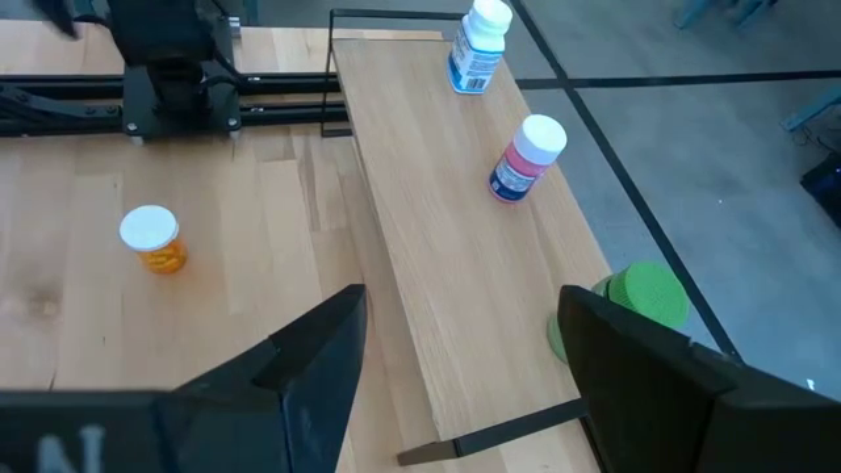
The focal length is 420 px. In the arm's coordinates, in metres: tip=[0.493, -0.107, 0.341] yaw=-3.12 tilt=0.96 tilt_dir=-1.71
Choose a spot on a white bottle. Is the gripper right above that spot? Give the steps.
White bottle: pixel (486, 21)
Spot straight below the gripper: (350, 451)
Error right in the image ≈ 0.077 m
Error up in the image ≈ 0.337 m
Image right, in the arm's axes = (cos(yaw), sin(yaw)) = (cos(-3.12), sin(-3.12)) = (-1.000, -0.022)
Image up, in the arm's axes = (-sin(yaw), cos(yaw)) = (0.022, -1.000)
Move = error right · image right + error up · image up = 0.077 · (-1.000, -0.022) + 0.337 · (0.022, -1.000) = (-0.070, -0.339) m
Target = tip + move = (0.493, -0.107) + (-0.070, -0.339) = (0.423, -0.446) m
Length of the move = √((-0.070)² + (-0.339)²) = 0.346 m
Lined up (within 0.02 m)? 0.346 ≥ 0.02, so no
